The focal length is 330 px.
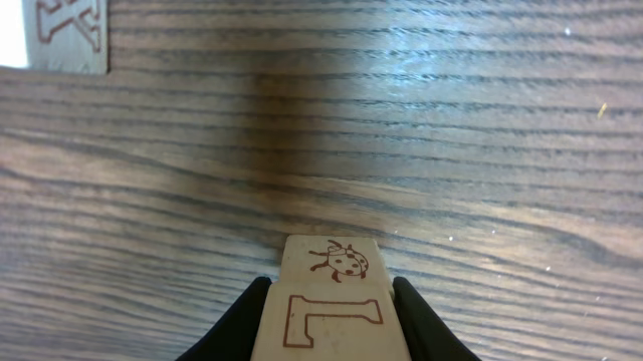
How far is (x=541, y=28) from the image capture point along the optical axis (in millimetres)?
93

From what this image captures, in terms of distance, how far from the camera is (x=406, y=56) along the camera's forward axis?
0.313 feet

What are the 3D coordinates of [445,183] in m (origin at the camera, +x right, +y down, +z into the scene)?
(0.040, 0.001, 0.105)

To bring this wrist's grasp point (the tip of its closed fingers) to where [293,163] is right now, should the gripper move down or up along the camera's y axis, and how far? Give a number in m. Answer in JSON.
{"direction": "up", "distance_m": 0.039}

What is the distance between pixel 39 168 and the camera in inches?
4.07

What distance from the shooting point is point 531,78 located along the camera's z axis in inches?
3.82

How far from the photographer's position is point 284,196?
106mm

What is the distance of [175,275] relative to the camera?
113mm

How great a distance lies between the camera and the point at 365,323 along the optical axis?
0.069 m

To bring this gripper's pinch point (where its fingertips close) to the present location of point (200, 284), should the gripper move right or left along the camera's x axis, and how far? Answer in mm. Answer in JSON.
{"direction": "left", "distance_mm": 42}

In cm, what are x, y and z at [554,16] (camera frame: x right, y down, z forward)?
(6.6, -4.7, 9.3)

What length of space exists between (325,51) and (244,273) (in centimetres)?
7.7

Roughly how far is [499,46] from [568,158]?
0.140 feet

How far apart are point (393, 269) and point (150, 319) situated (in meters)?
0.090

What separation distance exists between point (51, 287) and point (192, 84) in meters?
0.089

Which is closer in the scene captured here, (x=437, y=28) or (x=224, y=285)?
(x=437, y=28)

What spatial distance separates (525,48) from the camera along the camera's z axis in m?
0.095

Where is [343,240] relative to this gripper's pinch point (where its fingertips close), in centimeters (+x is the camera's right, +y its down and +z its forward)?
(0.7, -1.4, 1.2)

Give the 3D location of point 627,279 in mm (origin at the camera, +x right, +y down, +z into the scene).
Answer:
(108, 35, 115)

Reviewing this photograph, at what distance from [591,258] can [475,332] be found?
0.048 m

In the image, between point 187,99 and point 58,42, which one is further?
point 187,99

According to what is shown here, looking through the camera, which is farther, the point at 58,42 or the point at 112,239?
the point at 112,239

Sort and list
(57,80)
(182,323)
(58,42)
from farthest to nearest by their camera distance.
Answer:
(182,323) > (57,80) > (58,42)

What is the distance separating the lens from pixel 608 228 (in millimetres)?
110

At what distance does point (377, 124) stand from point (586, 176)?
0.071 metres

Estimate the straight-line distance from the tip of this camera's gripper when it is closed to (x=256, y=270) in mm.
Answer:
28

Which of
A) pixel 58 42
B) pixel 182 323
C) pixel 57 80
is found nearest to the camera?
pixel 58 42
